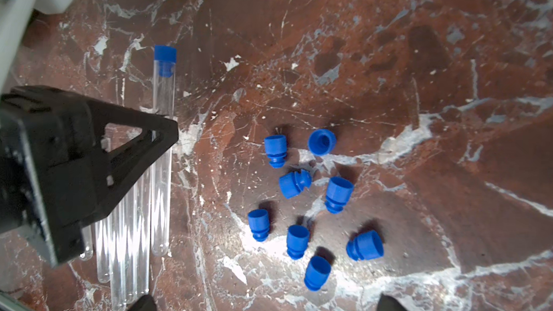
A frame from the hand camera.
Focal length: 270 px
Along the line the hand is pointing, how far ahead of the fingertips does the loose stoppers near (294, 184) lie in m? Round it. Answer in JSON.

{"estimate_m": 0.09}

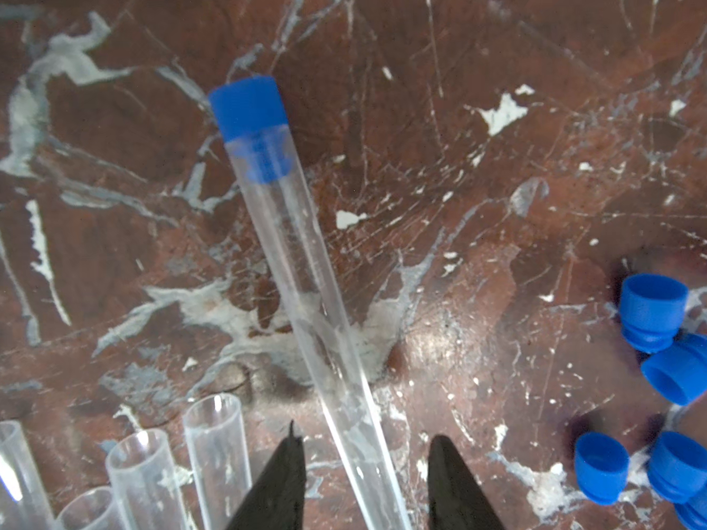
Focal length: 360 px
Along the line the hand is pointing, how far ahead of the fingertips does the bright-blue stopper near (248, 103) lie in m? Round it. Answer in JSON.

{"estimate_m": 0.02}

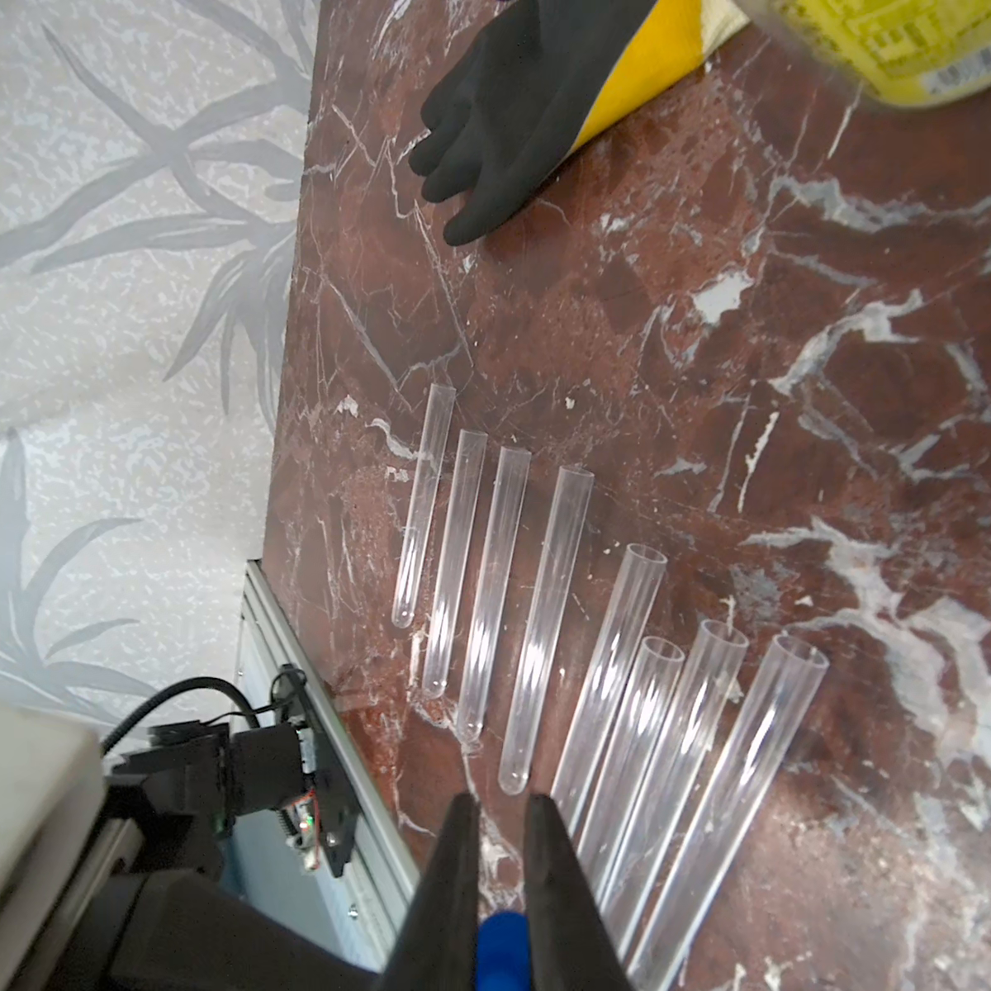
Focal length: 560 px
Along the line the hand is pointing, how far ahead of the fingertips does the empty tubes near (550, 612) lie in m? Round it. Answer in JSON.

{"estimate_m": 0.15}

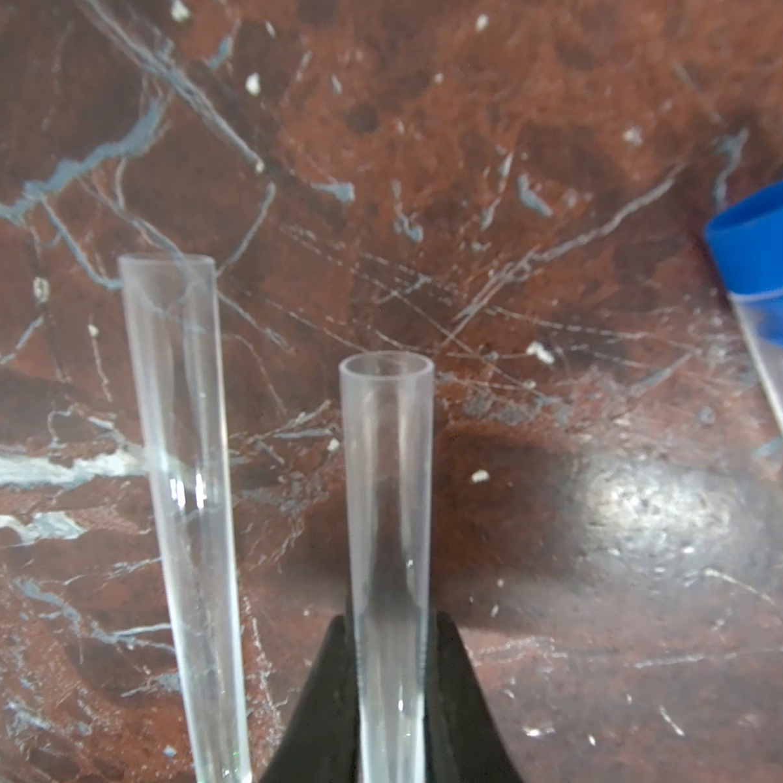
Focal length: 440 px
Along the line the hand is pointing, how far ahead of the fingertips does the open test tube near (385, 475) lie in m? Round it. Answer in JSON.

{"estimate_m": 0.01}

